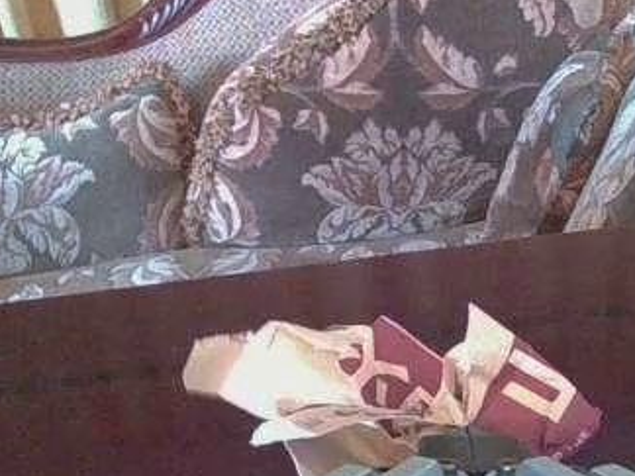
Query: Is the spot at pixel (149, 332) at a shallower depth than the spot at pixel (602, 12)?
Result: Yes.
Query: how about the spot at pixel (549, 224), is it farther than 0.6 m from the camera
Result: Yes.
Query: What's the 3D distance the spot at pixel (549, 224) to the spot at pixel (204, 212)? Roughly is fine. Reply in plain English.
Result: The direct distance between the spot at pixel (549, 224) and the spot at pixel (204, 212) works out to 0.60 m.
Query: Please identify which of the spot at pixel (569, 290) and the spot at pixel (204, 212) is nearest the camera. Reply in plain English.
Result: Out of the spot at pixel (569, 290) and the spot at pixel (204, 212), closest to the camera is the spot at pixel (569, 290).
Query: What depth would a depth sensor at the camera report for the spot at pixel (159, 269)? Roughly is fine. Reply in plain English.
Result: From the lens, the spot at pixel (159, 269) is about 1.25 m away.
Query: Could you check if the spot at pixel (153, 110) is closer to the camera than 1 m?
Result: No.
